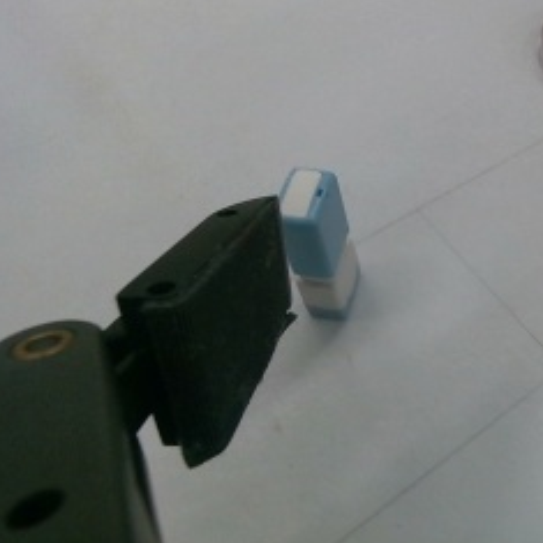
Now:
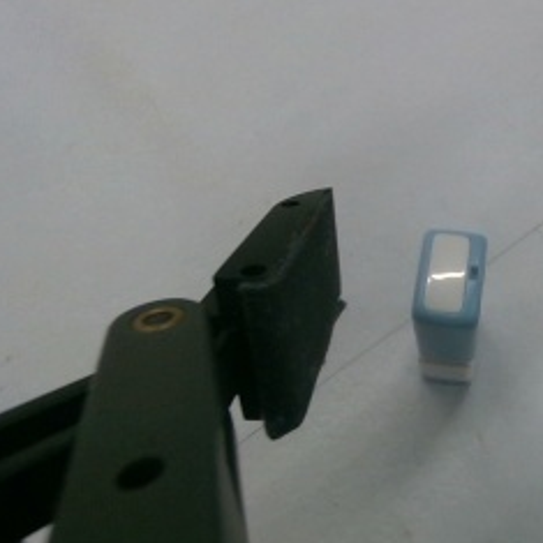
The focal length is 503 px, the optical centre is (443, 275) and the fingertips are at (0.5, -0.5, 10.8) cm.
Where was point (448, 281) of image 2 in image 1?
[300, 197]
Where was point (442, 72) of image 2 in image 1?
[361, 96]
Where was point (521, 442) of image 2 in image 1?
[383, 364]
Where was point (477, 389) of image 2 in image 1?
[352, 324]
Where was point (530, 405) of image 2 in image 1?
[395, 337]
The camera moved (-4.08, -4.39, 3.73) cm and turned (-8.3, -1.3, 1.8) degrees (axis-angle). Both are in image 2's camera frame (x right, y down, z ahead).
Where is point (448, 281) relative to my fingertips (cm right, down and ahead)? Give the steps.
In image 1: (300, 197)
Lens distortion: small
Without the rotation = (300, 197) rotated by (8.3, 1.3, -1.8) degrees = (304, 125)
Shift in y = 125 - 281 = -156 px
Pixels from centre = 125 - 275 = -150 px
Depth = (focal length * move down - pixels from centre * move ahead) / shift = (503 * (-4.39) - (-150) * 3.73) / (-156) = (-2208.17 - (-559.5)) / (-156) = -1648.67 / (-156) = 10.6 cm
Right of the camera = (x - centre x) * depth / focal length = (448 - 443) * 10.6 / 503 = 0.1 cm
Down from the camera = (y - centre y) * depth / focal length = (281 - 275) * 10.6 / 503 = 0.1 cm
Offset = (right, down, depth) - fingertips = (0.1, 0.1, 10.6) - (0.5, -0.5, 10.8) = (-0.4, 0.6, -0.2) cm
Between the fingers? yes
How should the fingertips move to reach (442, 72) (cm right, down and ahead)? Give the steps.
In image 1: (361, 96)
Lens distortion: small
Without the rotation = (361, 96) rotated by (8.3, 1.3, -1.8) degrees = (361, 12)
Shift in x = 361 - 442 = -81 px
Pixels from centre = 361 - 443 = -82 px
Depth = (focal length * move right - pixels from centre * move ahead) / shift = (503 * (-4.08) - (-82) * 3.73) / (-81) = (-2052.24 - (-305.86)) / (-81) = -1746.38 / (-81) = 21.6 cm
Right of the camera = (x - centre x) * depth / focal length = (442 - 443) * 21.6 / 503 = 0.0 cm
Down from the camera = (y - centre y) * depth / focal length = (72 - 275) * 21.6 / 503 = -8.7 cm
Offset = (right, down, depth) - fingertips = (0.0, -8.7, 21.6) - (0.5, -0.5, 10.8) = (-0.5, -8.2, 10.8) cm
Between the fingers? no
